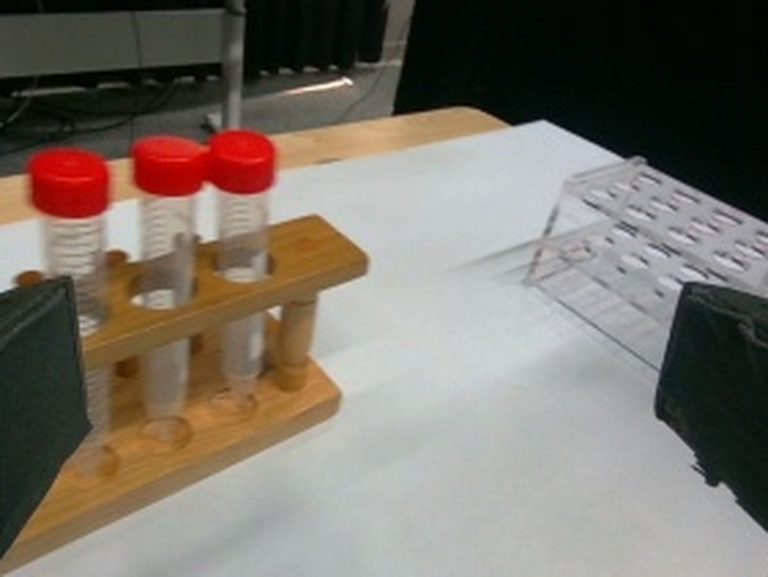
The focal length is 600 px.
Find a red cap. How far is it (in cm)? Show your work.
Position in the image: (66, 170)
Edge pixels: (31, 183), (107, 183)
Size in pixels = 107 - 31 = 76 px
Actual size ~ 1.8 cm
Depth = focal length * actual size / size in pixels = 600 * 1.8 / 76 = 14.2 cm
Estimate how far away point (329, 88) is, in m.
2.387
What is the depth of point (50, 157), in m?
0.156
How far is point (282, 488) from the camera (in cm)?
23.5
